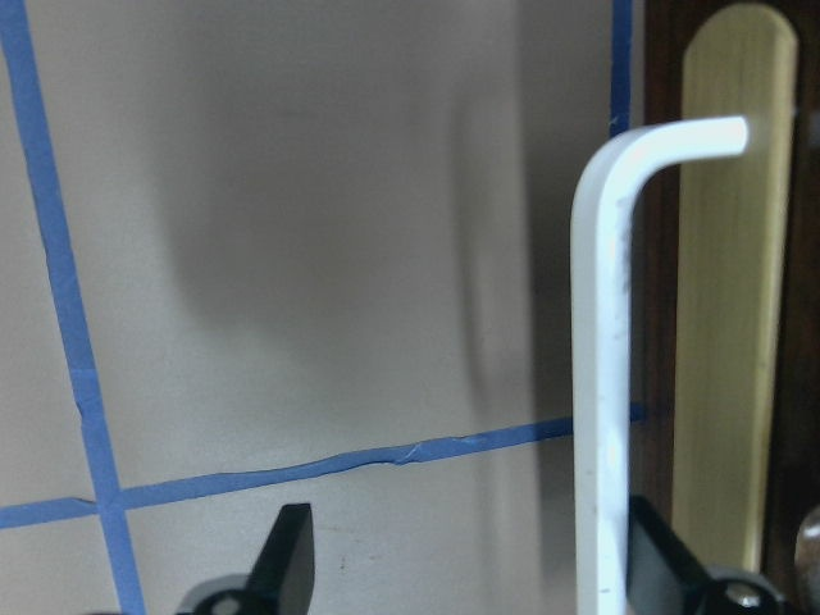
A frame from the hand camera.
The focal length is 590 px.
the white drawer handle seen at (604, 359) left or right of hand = right
